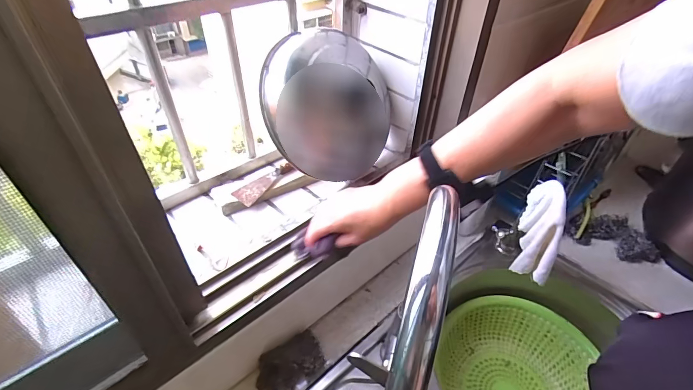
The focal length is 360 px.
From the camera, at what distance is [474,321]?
0.747 metres

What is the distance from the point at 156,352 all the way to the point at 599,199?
91.8cm

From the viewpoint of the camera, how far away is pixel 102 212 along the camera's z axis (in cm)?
25.1

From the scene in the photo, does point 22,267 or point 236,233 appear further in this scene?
point 236,233

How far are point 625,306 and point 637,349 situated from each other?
0.482m

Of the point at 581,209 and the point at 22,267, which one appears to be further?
the point at 581,209

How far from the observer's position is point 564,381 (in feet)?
2.313

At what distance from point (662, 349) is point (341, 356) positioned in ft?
1.310

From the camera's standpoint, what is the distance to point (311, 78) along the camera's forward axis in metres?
0.570

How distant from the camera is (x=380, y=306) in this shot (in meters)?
0.620

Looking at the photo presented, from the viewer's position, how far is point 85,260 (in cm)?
26.6

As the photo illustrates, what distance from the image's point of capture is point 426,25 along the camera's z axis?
1.844 ft

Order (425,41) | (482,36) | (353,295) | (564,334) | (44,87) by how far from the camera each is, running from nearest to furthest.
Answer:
(44,87), (482,36), (425,41), (353,295), (564,334)

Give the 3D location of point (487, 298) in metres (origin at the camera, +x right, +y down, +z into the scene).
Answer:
(0.288, 0.211, 0.741)

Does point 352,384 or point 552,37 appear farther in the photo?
point 552,37

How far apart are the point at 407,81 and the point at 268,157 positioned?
0.300m

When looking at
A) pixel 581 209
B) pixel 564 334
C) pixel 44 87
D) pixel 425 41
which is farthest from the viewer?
pixel 581 209

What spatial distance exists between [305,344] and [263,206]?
229mm

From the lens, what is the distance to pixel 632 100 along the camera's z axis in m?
0.259

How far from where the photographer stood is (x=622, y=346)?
0.286 meters

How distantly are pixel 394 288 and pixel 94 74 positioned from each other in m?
0.535

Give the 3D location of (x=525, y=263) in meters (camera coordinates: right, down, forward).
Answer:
(0.284, 0.108, 0.575)

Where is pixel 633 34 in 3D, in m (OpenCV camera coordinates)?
(0.214, -0.120, 0.271)
